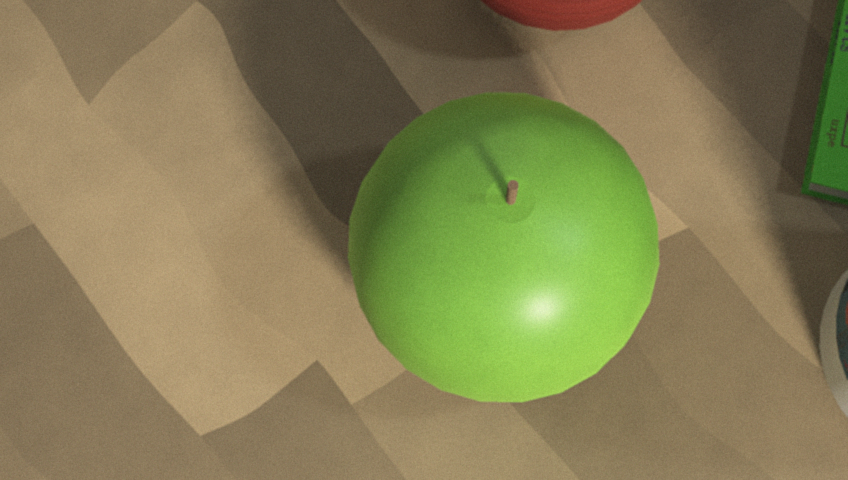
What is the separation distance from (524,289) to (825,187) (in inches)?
4.96

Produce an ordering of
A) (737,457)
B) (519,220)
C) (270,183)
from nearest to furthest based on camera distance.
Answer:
(519,220) < (737,457) < (270,183)

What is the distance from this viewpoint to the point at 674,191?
0.36 metres

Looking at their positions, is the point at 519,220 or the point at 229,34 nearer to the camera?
the point at 519,220

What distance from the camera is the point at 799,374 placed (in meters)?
0.34

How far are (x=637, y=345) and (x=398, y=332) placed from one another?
8.6cm

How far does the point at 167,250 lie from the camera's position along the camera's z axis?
0.36m

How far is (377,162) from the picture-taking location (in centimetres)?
30.7

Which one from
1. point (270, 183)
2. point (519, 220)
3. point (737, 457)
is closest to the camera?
point (519, 220)

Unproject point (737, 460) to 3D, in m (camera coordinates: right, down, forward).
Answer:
(0.089, 0.062, 0.336)

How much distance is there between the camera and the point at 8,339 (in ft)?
1.15

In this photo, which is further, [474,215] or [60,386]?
[60,386]

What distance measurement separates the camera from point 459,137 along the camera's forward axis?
29.1 cm

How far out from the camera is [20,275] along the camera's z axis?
0.35 m

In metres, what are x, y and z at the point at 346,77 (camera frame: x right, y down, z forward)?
(-0.024, -0.051, 0.373)

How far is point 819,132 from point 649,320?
7.7 cm

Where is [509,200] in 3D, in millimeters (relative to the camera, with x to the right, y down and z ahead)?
(20, -9, 278)

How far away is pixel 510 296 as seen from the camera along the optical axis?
279 mm

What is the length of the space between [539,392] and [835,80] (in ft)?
0.47

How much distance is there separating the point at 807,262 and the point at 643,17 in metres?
0.09

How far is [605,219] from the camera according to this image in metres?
0.28
